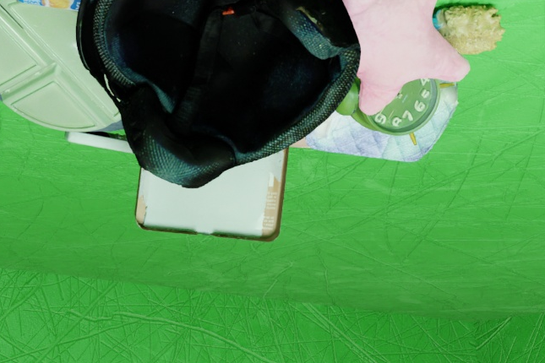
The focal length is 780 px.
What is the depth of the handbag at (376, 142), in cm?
106.1
